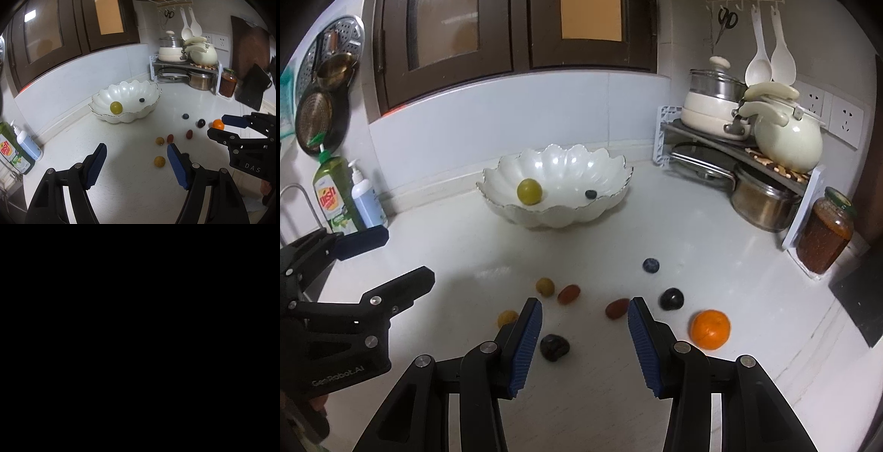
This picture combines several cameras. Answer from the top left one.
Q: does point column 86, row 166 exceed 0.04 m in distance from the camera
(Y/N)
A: Y
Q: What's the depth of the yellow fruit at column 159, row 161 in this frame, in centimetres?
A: Around 21.9 cm.
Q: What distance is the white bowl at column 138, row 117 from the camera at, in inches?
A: I'd say 13.2 in.
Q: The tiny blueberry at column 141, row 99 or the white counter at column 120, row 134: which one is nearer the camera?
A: That's the white counter.
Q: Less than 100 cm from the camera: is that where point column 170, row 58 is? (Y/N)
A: Y
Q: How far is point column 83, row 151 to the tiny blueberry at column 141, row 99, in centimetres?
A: 30.3 cm
